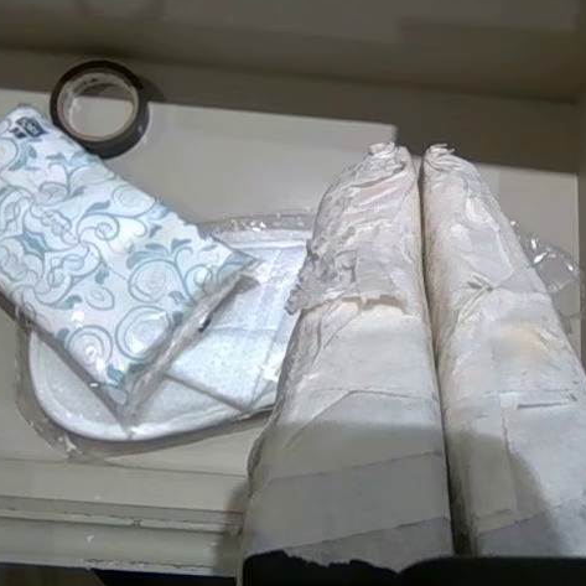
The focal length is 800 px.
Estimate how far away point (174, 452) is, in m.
0.457
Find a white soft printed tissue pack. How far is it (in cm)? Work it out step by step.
Pixel: (113, 275)
Opposite edges: (17, 310), (134, 186)
Apparent size = sqrt((134 - 17)^2 + (310 - 186)^2) = 170 px
Physical size ≈ 9.5 cm
Distance = focal length * physical size / apparent size = 800 * 9.5 / 170 = 44.7 cm
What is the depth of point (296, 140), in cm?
54.0
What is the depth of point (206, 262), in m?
0.436
